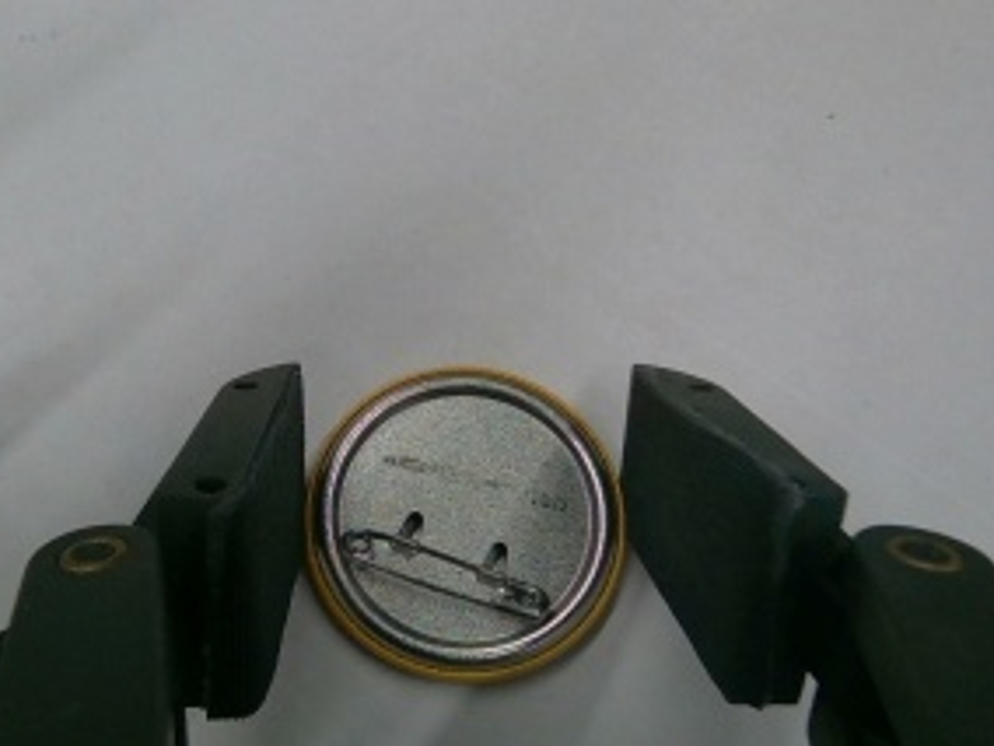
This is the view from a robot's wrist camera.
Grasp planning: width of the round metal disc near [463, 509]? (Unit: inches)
1.6 inches
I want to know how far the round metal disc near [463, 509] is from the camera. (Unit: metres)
0.108 metres
